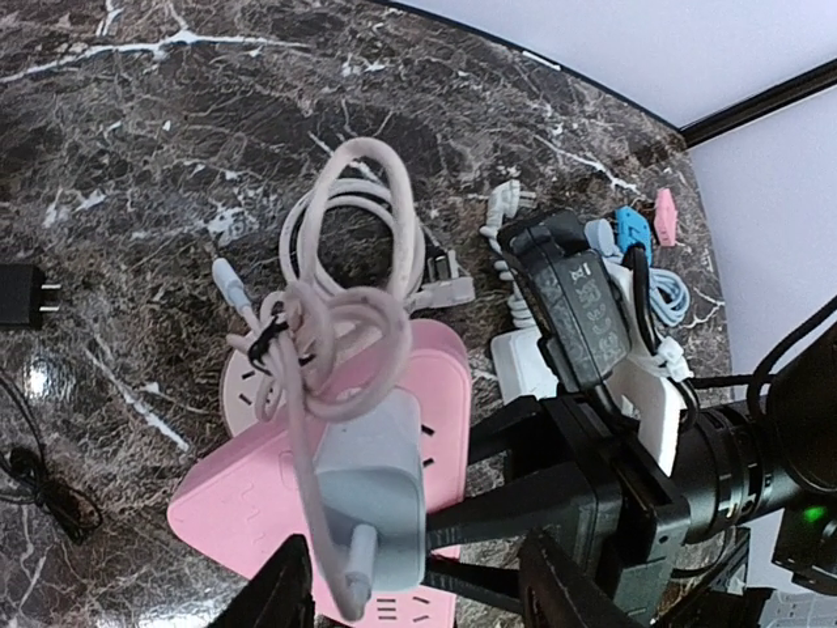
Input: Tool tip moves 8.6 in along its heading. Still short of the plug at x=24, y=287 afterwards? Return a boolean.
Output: false
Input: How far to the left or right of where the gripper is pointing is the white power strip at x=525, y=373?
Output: 3.3 in right
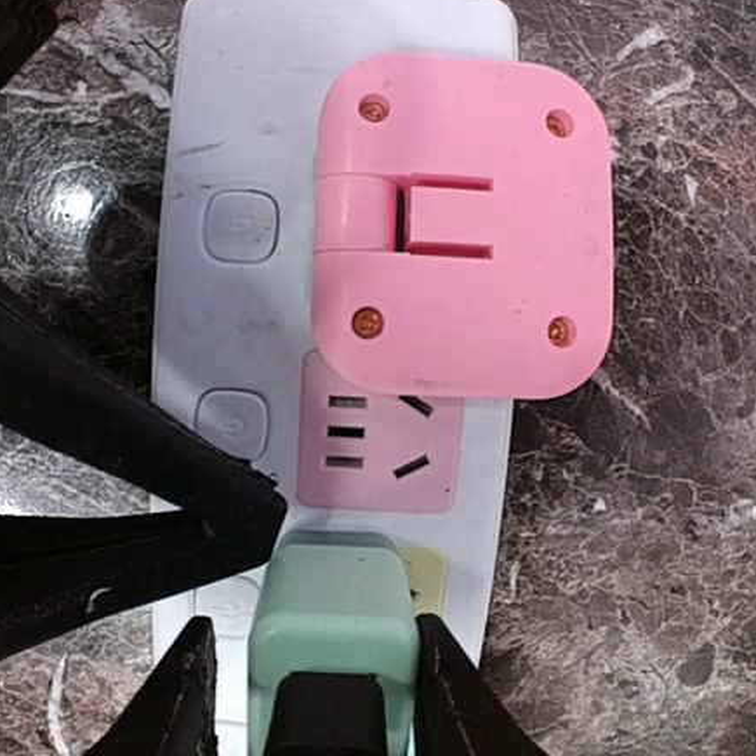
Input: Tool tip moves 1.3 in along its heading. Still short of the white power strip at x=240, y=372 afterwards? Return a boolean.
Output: true
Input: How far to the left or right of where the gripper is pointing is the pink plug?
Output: 1.0 in right
